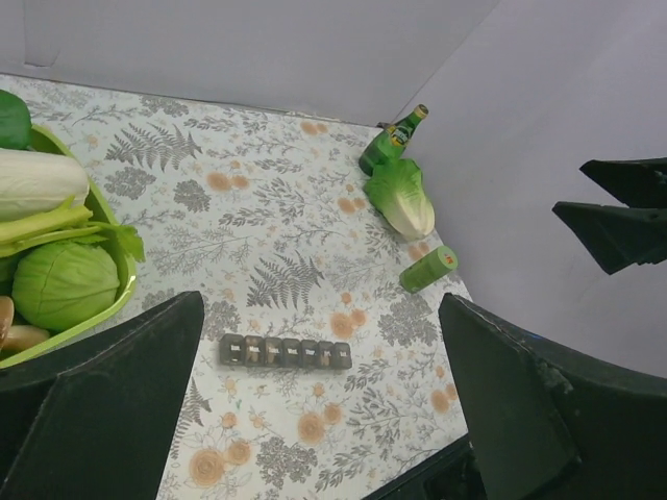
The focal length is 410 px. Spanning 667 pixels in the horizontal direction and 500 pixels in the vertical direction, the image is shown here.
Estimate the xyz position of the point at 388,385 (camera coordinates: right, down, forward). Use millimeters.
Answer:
(102, 214, 660)

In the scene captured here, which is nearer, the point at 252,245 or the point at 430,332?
the point at 252,245

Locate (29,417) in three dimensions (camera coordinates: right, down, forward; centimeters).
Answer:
(-4.7, 2.6, 6.4)

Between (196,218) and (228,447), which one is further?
(196,218)

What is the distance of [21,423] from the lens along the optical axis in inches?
2.43

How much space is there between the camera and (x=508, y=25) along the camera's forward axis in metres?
0.829

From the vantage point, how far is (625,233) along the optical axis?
0.360m

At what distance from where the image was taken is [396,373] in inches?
26.77

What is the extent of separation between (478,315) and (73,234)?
1.419ft

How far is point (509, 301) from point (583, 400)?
0.877 m

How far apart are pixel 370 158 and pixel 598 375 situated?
846mm

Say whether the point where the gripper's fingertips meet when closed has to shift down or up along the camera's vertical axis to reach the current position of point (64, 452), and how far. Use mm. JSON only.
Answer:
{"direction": "down", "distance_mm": 17}

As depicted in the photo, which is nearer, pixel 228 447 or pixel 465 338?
pixel 465 338

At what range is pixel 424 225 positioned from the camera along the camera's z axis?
2.648ft

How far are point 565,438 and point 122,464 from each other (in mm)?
93

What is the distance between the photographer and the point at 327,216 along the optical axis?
78.1 centimetres

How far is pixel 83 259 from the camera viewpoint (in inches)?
16.42

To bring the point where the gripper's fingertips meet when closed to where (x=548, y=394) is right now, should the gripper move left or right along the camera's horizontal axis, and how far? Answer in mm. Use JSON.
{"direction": "right", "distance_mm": 45}

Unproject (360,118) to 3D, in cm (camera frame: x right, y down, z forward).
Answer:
(8.7, -33.9, 102.1)

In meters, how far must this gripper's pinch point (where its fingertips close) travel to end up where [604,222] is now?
0.341

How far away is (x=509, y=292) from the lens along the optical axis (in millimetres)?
867

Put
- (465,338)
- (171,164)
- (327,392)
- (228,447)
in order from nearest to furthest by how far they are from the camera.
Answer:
(465,338) → (228,447) → (327,392) → (171,164)

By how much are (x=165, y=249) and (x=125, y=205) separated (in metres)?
0.085

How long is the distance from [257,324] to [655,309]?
2.149ft

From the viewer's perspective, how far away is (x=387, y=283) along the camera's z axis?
0.775m

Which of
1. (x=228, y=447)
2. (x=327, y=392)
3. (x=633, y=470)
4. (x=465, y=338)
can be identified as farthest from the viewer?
(x=327, y=392)

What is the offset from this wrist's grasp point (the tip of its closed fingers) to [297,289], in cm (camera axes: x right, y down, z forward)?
(-4.3, 3.9, 51.1)
